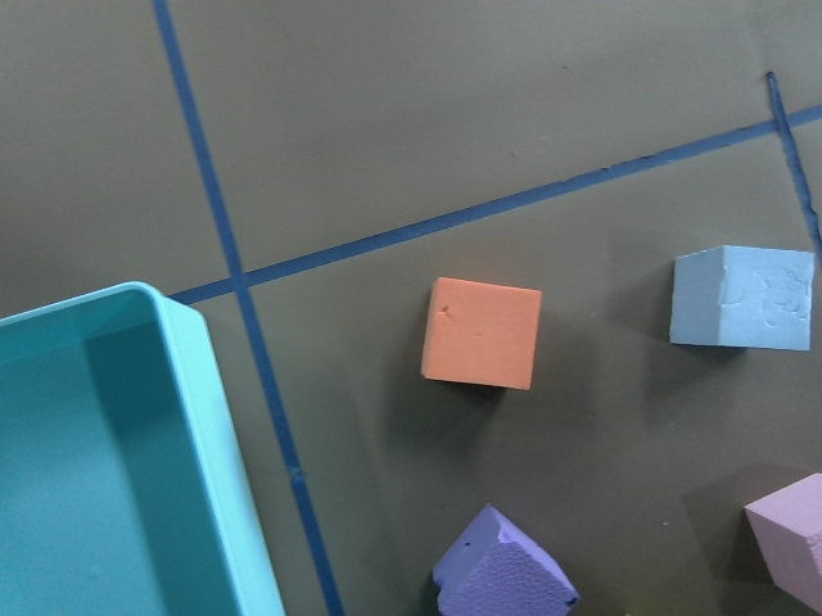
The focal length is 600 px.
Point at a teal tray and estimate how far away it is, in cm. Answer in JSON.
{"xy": [130, 516], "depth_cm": 39.4}
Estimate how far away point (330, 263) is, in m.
0.409
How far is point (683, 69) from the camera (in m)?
0.428
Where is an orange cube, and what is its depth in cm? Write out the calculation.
Location: (480, 333)
Edges: (427, 327), (534, 340)
Apparent size = √((534 - 427)² + (340 - 327)²) = 108 px
Physical size ≈ 6.4 cm
Depth = focal length × physical size / apparent size = 600 × 6.4 / 108 = 35.6 cm
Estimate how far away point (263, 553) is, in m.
0.387
